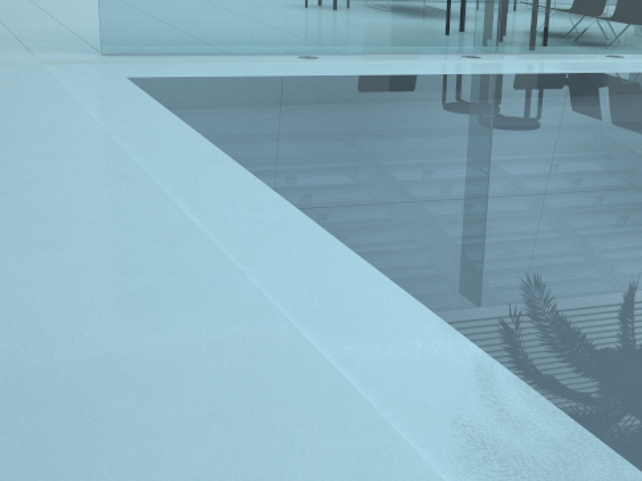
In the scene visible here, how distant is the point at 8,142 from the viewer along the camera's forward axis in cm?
696

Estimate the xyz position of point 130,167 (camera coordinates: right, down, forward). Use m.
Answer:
(-1.01, -0.38, 6.43)

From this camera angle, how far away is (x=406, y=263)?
5.01 m

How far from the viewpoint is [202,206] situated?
5.77m

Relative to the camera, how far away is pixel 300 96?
9.23 metres

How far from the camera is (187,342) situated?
12.9 ft

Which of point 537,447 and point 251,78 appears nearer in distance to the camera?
point 537,447

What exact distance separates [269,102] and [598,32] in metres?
4.90

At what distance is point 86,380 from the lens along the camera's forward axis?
142 inches

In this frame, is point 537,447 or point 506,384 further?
point 506,384

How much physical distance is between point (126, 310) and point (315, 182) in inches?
93.5

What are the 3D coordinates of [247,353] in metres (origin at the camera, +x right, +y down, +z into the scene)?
(-0.24, 0.37, 3.84)

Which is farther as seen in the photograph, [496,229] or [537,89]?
[537,89]

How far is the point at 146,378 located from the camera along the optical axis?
11.9 ft

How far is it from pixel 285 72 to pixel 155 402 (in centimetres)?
720

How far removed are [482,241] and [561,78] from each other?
5784 millimetres

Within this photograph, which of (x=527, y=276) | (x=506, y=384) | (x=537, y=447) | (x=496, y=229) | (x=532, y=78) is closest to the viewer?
(x=537, y=447)

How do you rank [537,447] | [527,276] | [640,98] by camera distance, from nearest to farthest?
[537,447] < [527,276] < [640,98]

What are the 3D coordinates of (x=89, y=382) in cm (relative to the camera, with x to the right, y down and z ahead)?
(-70, 44, 359)

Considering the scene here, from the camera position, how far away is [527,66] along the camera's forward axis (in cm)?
1134

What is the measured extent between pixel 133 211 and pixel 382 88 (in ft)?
15.1

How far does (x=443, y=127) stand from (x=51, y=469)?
5.51 metres

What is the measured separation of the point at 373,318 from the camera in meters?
4.27
